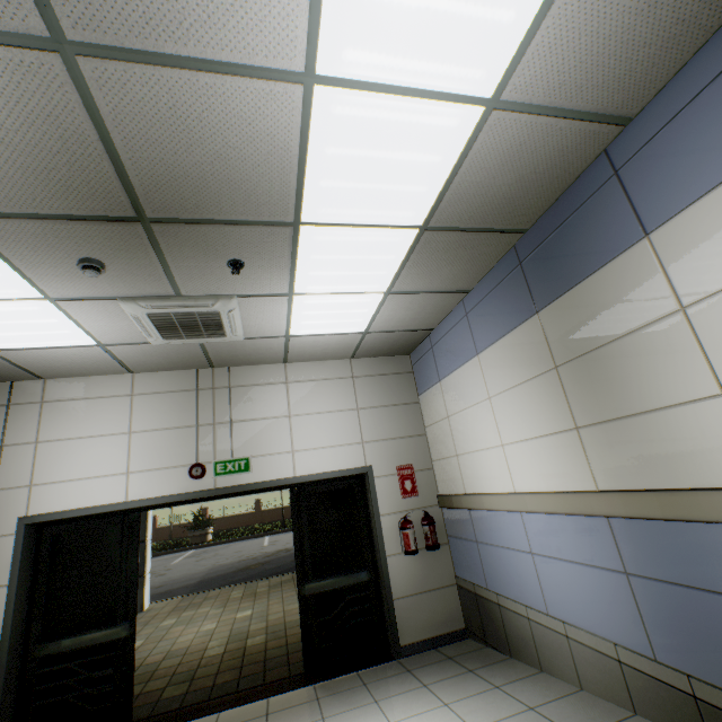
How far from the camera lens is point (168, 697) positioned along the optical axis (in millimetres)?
4285

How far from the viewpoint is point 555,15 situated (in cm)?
163

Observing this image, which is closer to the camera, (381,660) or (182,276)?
(182,276)

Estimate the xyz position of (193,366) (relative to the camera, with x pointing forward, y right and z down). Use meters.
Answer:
(4.91, -2.28, 0.07)

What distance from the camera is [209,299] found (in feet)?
11.0

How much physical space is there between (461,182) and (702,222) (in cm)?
135

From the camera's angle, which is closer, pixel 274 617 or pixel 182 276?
pixel 182 276

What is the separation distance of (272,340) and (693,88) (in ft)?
13.2

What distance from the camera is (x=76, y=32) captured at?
143cm

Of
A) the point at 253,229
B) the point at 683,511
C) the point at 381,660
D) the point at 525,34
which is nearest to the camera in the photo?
the point at 525,34

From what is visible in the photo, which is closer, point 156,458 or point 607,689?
point 607,689

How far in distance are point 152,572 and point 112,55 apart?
17615 millimetres

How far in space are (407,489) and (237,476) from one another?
234 cm

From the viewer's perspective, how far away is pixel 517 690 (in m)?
3.07

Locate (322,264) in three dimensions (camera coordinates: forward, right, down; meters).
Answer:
(3.15, -0.34, -0.84)

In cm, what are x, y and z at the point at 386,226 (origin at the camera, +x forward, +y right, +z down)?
(282, 20, -105)

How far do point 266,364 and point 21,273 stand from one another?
293 centimetres

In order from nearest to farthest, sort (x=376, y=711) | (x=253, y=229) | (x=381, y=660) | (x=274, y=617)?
(x=253, y=229)
(x=376, y=711)
(x=381, y=660)
(x=274, y=617)

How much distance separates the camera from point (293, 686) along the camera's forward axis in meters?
4.11

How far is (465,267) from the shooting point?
3566 millimetres

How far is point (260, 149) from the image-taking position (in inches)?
79.9

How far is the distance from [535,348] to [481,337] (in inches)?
32.2

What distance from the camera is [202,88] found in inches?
66.6
